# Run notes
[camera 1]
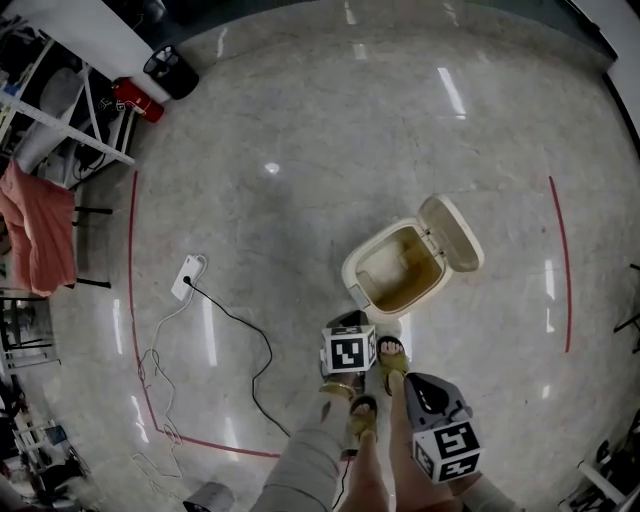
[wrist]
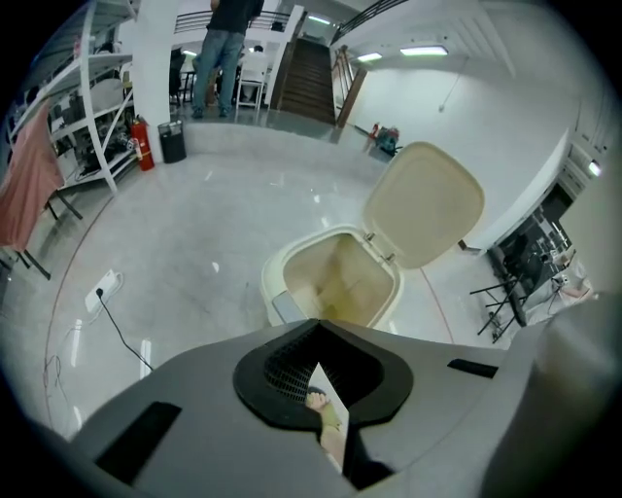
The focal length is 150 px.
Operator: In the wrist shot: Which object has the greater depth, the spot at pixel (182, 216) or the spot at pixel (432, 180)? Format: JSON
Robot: {"estimate": "spot at pixel (182, 216)"}
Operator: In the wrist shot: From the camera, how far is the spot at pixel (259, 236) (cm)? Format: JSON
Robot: {"estimate_cm": 70.7}
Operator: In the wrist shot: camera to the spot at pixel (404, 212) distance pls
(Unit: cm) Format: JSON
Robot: {"estimate_cm": 25.7}
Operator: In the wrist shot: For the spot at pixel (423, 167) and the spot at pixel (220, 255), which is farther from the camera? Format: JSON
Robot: {"estimate": "spot at pixel (220, 255)"}
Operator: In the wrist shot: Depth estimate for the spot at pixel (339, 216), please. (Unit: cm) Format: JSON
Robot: {"estimate_cm": 101.3}
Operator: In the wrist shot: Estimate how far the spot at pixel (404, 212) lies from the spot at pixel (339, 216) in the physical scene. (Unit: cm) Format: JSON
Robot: {"estimate_cm": 77.2}
